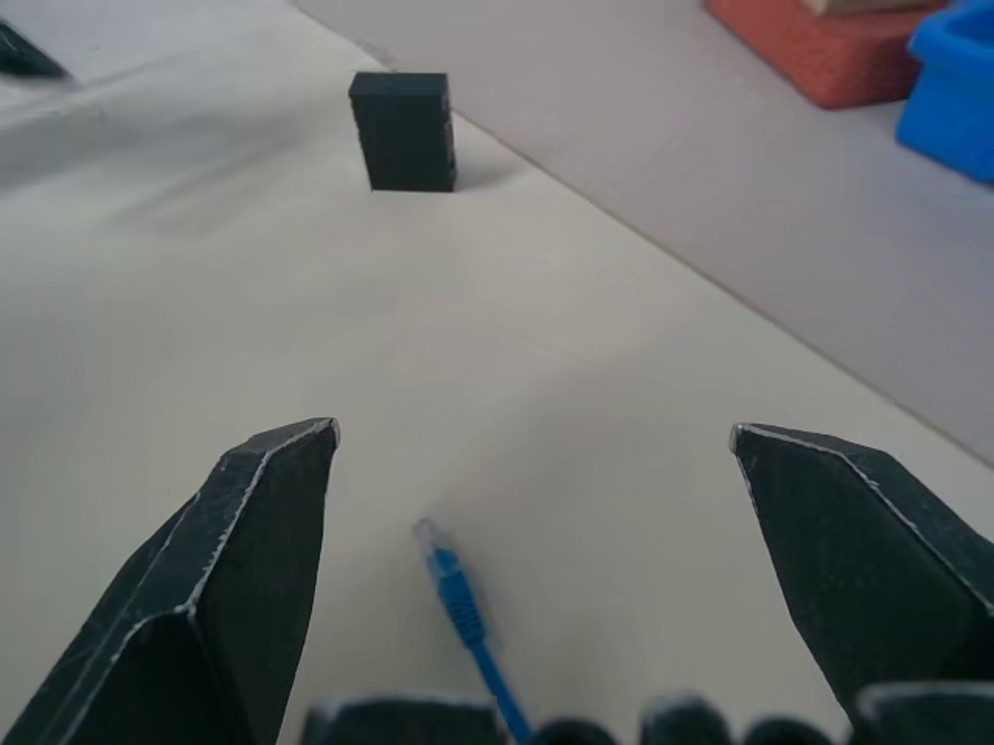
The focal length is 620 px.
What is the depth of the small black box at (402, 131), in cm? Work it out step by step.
Physical size ≈ 4.4 cm
Opposite edges: (358, 136), (451, 127)
Size in the image = √((451 − 358)² + (136 − 127)²) = 93 px
Distance = focal length × physical size / size in the image = 620 × 4.4 / 93 = 29.3 cm
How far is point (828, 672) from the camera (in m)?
0.077
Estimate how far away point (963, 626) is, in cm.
5.9
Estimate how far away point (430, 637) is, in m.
0.168
